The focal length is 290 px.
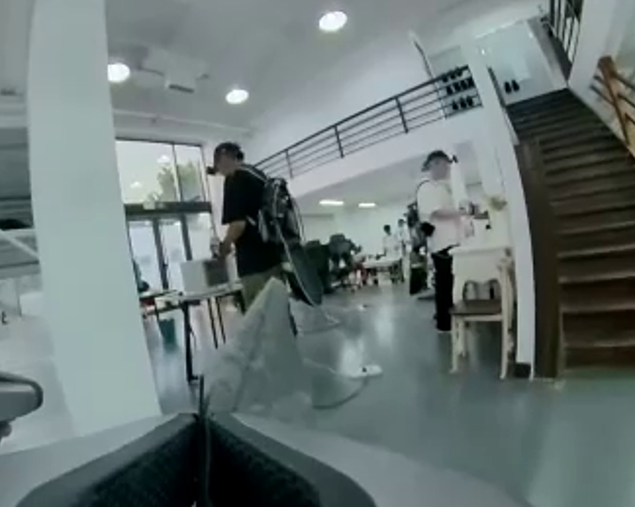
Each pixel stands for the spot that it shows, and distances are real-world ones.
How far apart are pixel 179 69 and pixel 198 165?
7.498 ft

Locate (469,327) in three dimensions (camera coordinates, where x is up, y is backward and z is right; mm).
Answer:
(-625, -2630, 1359)

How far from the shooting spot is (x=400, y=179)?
19.655 ft

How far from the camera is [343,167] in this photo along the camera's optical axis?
5759mm

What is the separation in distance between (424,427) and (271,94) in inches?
270.04

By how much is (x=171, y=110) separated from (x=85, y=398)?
21.487 ft

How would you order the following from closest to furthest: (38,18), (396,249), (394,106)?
(38,18) → (394,106) → (396,249)

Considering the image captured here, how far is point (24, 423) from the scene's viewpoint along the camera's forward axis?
0.761 metres

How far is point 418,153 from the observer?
5.034 meters

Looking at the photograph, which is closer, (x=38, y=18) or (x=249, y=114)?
(x=38, y=18)

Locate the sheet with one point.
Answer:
(255, 349)

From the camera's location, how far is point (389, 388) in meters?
1.793

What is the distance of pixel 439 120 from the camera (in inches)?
189.06

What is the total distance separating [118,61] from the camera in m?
3.874

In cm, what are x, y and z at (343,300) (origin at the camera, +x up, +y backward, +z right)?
(-70.2, -458.5, 41.0)

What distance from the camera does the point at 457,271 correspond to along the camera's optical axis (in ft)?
7.057

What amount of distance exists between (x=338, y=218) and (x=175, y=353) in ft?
15.843

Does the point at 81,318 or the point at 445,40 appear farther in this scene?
the point at 445,40
